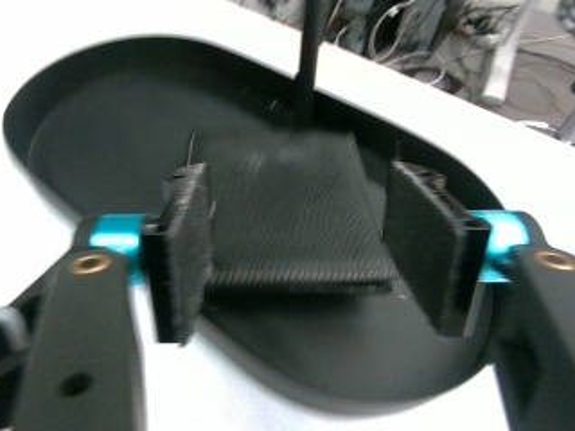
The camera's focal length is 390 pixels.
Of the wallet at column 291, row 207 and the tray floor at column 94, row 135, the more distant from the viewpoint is the tray floor.
